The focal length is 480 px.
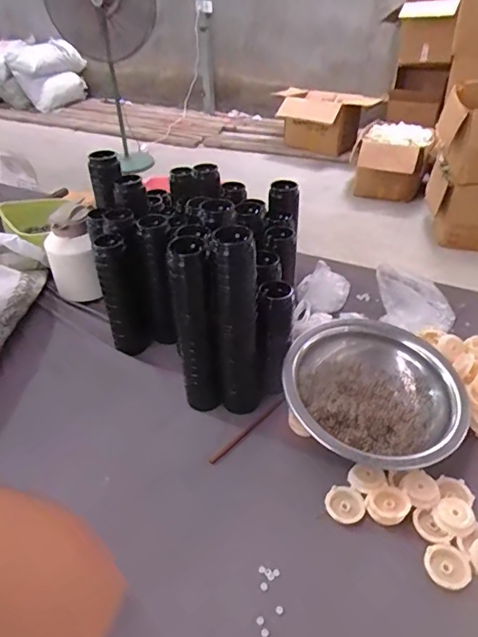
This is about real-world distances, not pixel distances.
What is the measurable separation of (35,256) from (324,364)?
2.876ft

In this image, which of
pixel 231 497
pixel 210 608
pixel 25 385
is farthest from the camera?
pixel 25 385

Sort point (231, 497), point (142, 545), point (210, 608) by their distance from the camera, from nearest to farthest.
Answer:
1. point (210, 608)
2. point (142, 545)
3. point (231, 497)

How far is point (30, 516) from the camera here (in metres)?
0.205

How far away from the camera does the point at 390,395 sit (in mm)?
828

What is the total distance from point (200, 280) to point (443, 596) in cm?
55.6

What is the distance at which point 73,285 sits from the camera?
1289 millimetres

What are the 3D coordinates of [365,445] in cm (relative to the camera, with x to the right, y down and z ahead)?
(20.0, 20.2, 76.3)

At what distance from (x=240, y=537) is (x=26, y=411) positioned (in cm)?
48.0

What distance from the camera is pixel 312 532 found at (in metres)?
0.718

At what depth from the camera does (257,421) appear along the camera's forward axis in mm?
902

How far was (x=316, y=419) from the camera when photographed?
798 millimetres

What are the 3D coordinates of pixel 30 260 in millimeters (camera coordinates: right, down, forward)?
(-575, -159, 1325)

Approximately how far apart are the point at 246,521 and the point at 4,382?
1.842ft

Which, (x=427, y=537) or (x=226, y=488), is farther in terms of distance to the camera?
(x=226, y=488)

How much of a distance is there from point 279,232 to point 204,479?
48.4 centimetres

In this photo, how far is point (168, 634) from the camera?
61.1 centimetres

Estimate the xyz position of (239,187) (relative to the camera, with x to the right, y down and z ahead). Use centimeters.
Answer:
(0.2, -31.5, 115.6)

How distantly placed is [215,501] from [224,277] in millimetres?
362

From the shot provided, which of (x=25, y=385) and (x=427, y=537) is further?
(x=25, y=385)

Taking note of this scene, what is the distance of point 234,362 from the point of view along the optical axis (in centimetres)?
87.0

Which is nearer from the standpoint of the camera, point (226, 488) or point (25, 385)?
point (226, 488)

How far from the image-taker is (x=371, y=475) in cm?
76.6
